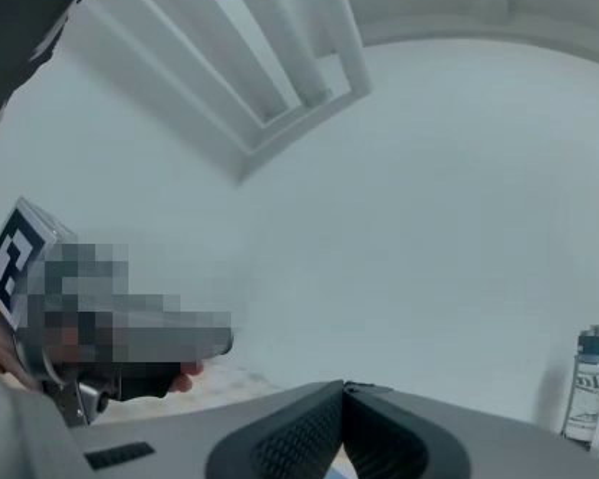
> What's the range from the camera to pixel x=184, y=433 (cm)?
Around 4.8 centimetres.
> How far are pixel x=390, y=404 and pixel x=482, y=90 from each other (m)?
Best guess: 1.057 metres.
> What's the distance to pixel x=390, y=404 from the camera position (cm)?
That's 6.8 centimetres.
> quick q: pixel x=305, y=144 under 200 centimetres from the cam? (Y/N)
Y
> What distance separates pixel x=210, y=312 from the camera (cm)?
76.6 centimetres.
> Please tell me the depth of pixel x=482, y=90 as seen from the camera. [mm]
Roughly 588 millimetres from the viewpoint.
